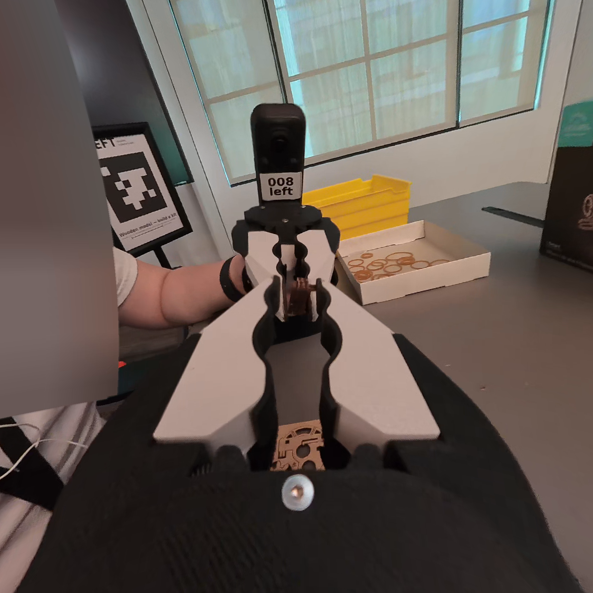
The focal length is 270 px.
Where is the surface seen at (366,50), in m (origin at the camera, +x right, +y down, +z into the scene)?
(0.595, -2.061, 2.338)

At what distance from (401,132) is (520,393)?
3013 mm

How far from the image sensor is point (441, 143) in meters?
2.593

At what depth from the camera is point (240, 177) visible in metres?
2.746

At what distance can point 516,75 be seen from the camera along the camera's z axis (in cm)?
243.5

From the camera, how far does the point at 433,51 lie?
7.709 ft

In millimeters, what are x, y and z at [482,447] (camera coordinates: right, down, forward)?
(42, 34, 59)

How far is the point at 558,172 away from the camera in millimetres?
314

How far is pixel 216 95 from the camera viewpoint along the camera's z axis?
245.9 centimetres

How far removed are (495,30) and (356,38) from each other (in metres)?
1.168

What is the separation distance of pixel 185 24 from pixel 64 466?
3.123 m

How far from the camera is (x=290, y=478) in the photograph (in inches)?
2.03

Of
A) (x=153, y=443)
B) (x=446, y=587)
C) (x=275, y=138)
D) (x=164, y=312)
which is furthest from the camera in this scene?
(x=164, y=312)

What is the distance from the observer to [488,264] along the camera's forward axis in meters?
0.343

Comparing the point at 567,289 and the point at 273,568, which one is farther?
the point at 567,289

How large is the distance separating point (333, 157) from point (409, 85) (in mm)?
857

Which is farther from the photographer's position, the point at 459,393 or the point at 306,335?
the point at 306,335

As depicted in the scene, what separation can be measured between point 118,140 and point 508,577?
0.950 m

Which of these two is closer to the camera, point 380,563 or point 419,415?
point 380,563

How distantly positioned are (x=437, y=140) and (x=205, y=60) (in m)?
2.161

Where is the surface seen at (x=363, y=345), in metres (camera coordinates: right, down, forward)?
(0.022, 0.016, 0.088)

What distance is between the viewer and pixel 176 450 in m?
0.061

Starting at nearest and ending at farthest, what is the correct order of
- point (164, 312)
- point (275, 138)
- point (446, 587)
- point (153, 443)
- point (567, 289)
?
1. point (446, 587)
2. point (153, 443)
3. point (275, 138)
4. point (567, 289)
5. point (164, 312)
